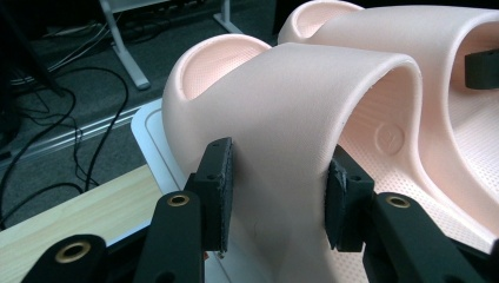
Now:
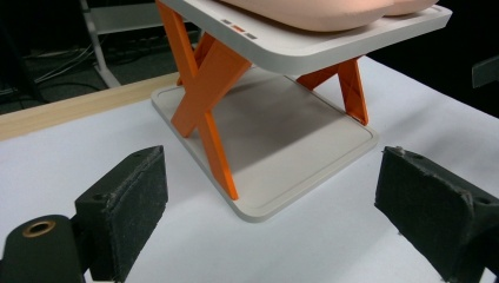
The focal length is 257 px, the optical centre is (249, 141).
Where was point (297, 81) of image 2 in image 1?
hidden
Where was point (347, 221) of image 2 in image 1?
out of view
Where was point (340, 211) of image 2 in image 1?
out of view
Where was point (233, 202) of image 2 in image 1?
out of view
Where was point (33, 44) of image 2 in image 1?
[49, 21]
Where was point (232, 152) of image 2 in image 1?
out of view
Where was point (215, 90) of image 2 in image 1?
out of view
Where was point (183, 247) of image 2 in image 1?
out of view
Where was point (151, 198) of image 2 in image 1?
on the gripper
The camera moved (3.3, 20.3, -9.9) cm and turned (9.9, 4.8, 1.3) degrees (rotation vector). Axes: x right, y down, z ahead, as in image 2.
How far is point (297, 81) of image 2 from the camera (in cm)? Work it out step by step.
Match in image 1: hidden, so can't triangulate
Estimated depth ≈ 45.2 cm
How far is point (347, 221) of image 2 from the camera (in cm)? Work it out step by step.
Match in image 1: out of view, so can't triangulate
Estimated depth ≈ 26.9 cm
